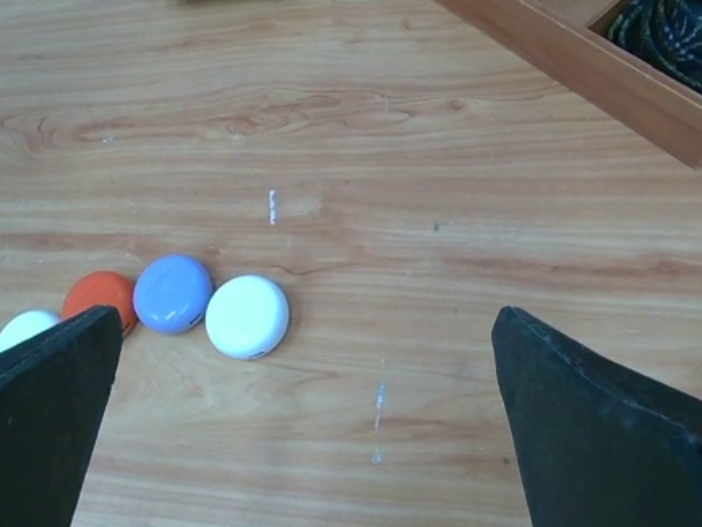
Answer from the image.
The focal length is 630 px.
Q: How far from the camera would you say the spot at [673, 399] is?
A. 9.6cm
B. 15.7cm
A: A.
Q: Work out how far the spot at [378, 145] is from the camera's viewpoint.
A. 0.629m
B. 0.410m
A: B.
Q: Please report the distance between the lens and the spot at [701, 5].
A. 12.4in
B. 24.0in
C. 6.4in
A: A.
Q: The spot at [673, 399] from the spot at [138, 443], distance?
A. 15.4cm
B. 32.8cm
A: B.
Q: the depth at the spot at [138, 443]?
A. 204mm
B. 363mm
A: B.
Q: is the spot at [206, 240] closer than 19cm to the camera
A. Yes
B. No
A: B.
